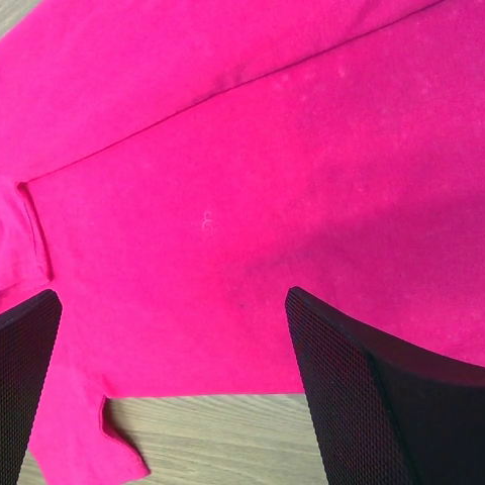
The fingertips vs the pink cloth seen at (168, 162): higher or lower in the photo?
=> The fingertips are lower in the photo.
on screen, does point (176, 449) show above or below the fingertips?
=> Point (176, 449) appears below the fingertips in the photo.
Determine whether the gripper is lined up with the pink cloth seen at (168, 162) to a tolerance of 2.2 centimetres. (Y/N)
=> N
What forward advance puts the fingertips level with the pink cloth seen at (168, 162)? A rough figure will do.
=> The forward offset of the pink cloth seen at (168, 162) from the gripper's fingertips along the tool axis is 6 inches.
